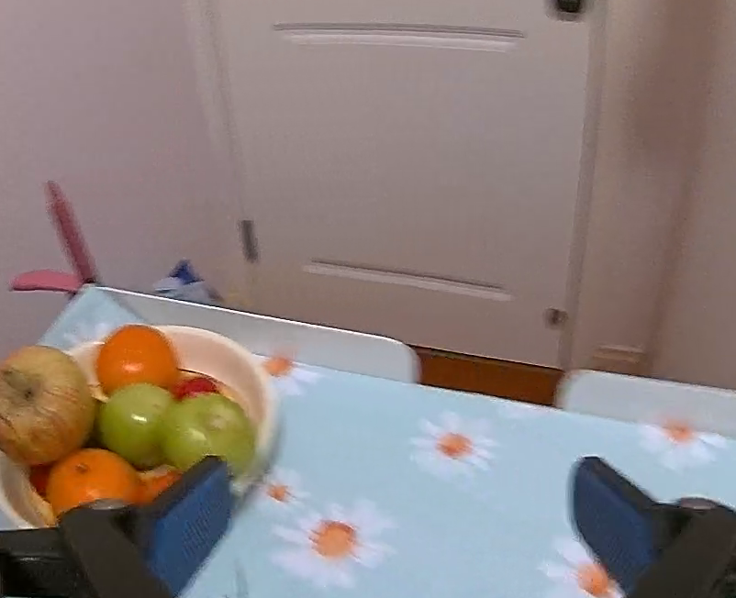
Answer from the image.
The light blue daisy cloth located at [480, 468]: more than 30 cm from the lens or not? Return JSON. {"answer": true}
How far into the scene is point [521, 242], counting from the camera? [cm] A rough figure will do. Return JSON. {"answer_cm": 139}
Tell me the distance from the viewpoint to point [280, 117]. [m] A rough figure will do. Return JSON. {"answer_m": 1.40}
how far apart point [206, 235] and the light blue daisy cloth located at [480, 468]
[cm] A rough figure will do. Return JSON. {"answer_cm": 124}
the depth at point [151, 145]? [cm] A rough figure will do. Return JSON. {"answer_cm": 130}
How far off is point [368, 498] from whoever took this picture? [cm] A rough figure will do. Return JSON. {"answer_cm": 41}
